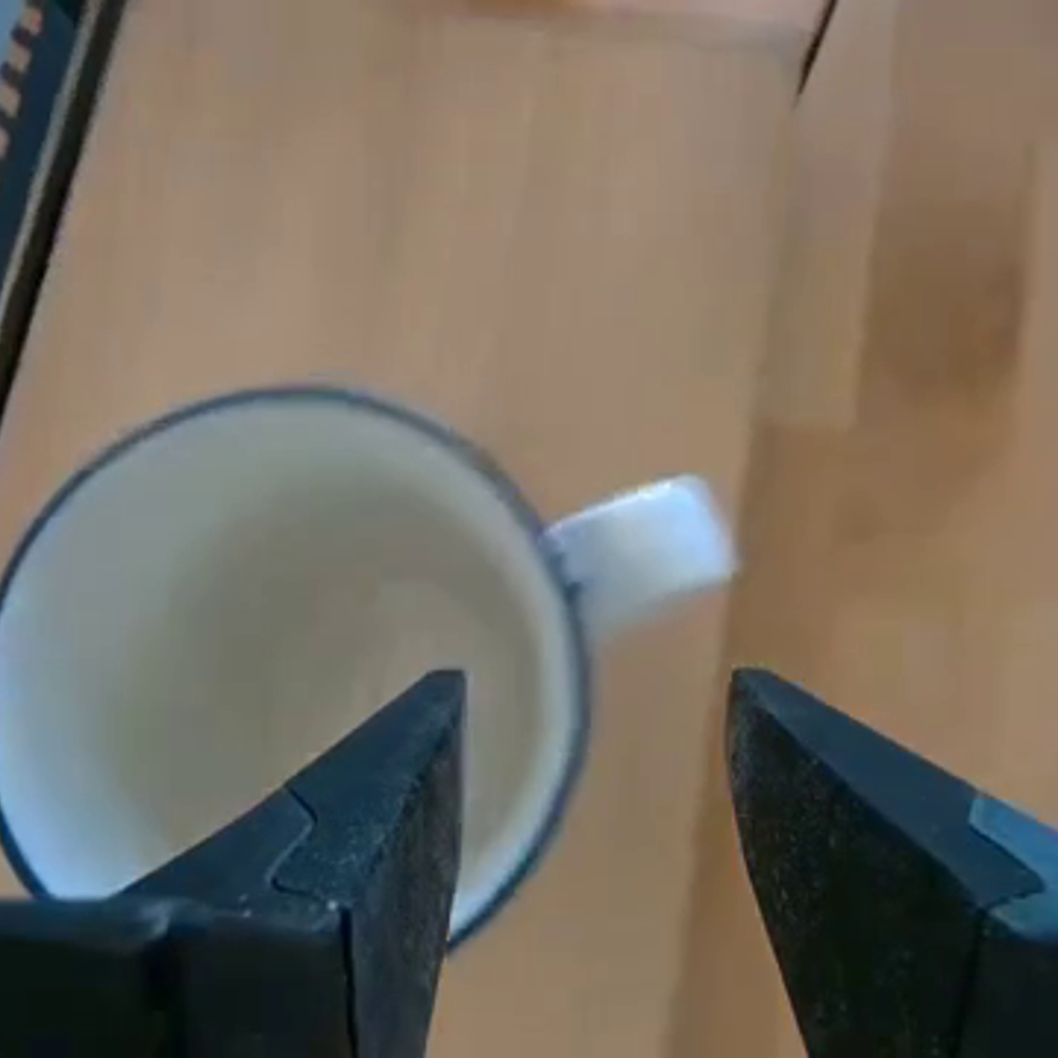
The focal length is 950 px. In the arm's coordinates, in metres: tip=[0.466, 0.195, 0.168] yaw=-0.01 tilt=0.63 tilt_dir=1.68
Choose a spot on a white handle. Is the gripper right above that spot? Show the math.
White handle: at (650, 553)
Spot straight below the gripper: (593, 720)
Offset right in the picture ≈ 0.009 m
Offset up in the picture ≈ 0.025 m
Picture right, in the arm's axes = (cos(yaw), sin(yaw)) = (cos(-0.01), sin(-0.01)) = (1.000, -0.010)
Picture up, in the arm's axes = (-sin(yaw), cos(yaw)) = (0.010, 1.000)
Move = offset right * picture right + offset up * picture up = 0.009 * (1.000, -0.010) + 0.025 * (0.010, 1.000) = (0.009, 0.025) m
Goal = tip + move = (0.466, 0.195) + (0.009, 0.025) = (0.475, 0.220) m
Length of the move = sqrt(0.009^2 + 0.025^2) = 0.027 m
Lined up (within 0.02 m)? 0.027 >= 0.02, so no
